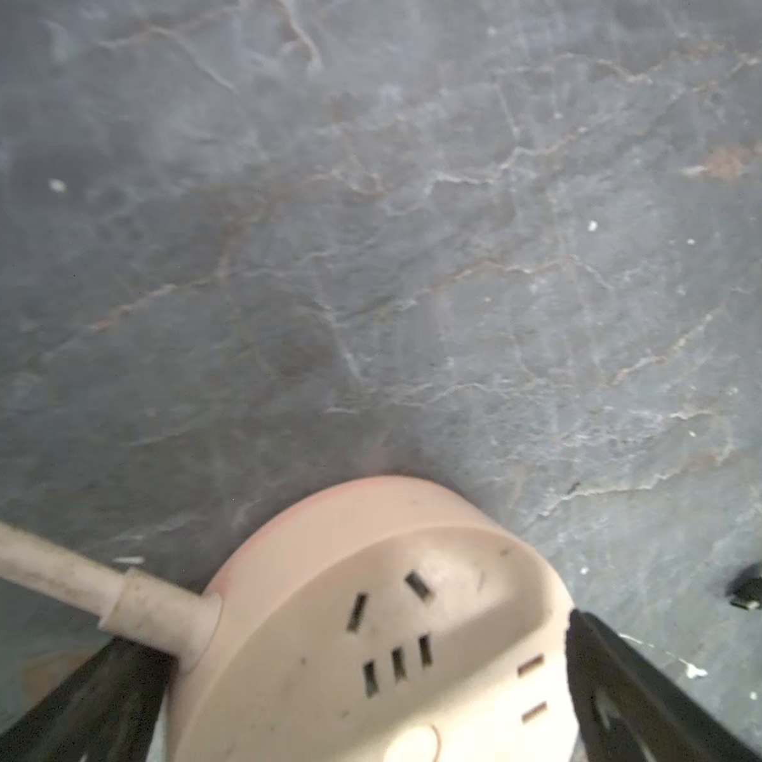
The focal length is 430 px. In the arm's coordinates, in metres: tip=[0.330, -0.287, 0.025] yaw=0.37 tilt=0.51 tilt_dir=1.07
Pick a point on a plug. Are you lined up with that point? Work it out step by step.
Plug: pixel (755, 591)
Going straight down, the gripper lands at: (365, 633)
Offset right in the image ≈ 0.193 m
Offset up in the image ≈ -0.048 m (as if seen from straight overhead; perspective puts the point's pixel above the landing spot)
Image right, in the arm's axes = (cos(yaw), sin(yaw)) = (cos(0.37), sin(0.37)) = (0.932, 0.362)
Image up, in the arm's axes = (-sin(yaw), cos(yaw)) = (-0.362, 0.932)
Move = offset right × image right + offset up × image up = 0.193 × (0.932, 0.362) + (-0.048) × (-0.362, 0.932) = (0.197, 0.025) m
New position = tip + move = (0.330, -0.287) + (0.197, 0.025) = (0.527, -0.262) m
Length of the move = √(0.197² + 0.025²) = 0.199 m
Lined up (within 0.02 m)? 0.199 ≥ 0.02, so no
